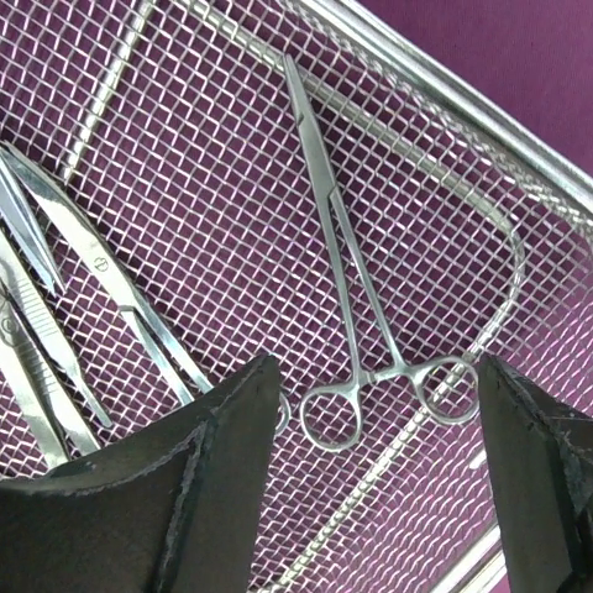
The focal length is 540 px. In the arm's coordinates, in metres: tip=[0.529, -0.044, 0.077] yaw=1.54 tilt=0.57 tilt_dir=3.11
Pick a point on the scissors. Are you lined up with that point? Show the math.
Scissors: at (416, 373)
Going straight down, the gripper lands at: (376, 310)
Offset right in the picture ≈ 0.016 m
Offset up in the picture ≈ -0.026 m
Picture right, in the arm's axes = (cos(yaw), sin(yaw)) = (cos(1.54), sin(1.54)) = (0.031, 1.000)
Picture up, in the arm's axes = (-sin(yaw), cos(yaw)) = (-1.000, 0.031)
Move = offset right × picture right + offset up × picture up = 0.016 × (0.031, 1.000) + (-0.026) × (-1.000, 0.031) = (0.026, 0.015) m
Goal = tip + move = (0.529, -0.044) + (0.026, 0.015) = (0.555, -0.029) m
Distance to move = √(0.026² + 0.015²) = 0.030 m
Lined up (within 0.02 m)? 0.030 ≥ 0.02, so no
